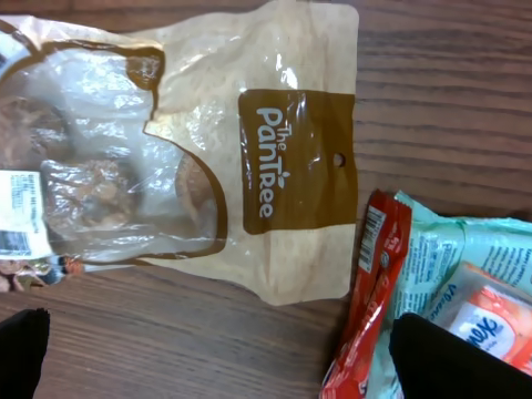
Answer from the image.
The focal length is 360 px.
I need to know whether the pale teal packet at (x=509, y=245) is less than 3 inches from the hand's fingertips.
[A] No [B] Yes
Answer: A
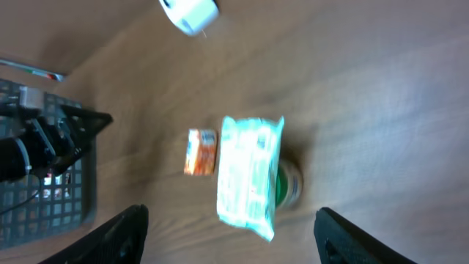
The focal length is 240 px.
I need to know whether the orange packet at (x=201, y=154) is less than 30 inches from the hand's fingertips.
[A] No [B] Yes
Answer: B
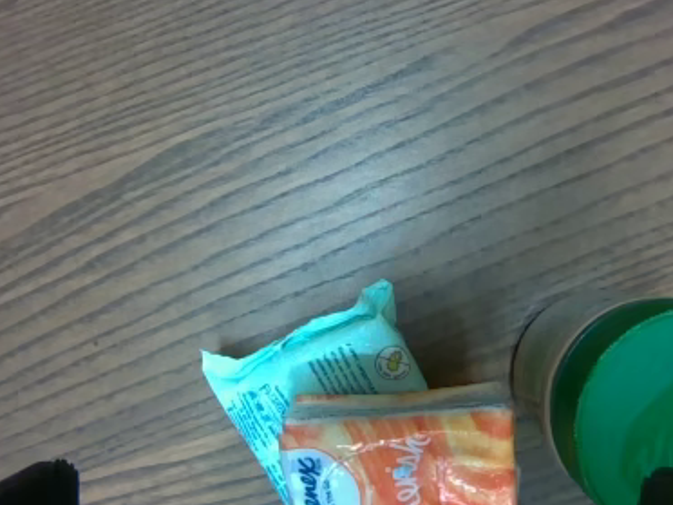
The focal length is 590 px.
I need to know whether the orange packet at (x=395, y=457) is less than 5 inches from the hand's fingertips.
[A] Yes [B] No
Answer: A
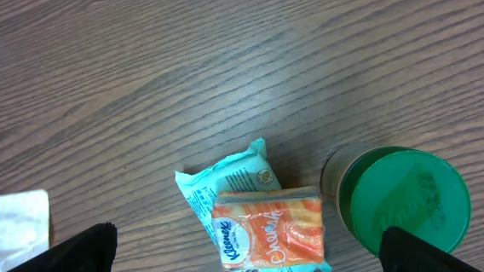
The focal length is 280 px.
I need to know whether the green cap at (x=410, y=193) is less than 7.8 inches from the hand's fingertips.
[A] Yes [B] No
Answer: A
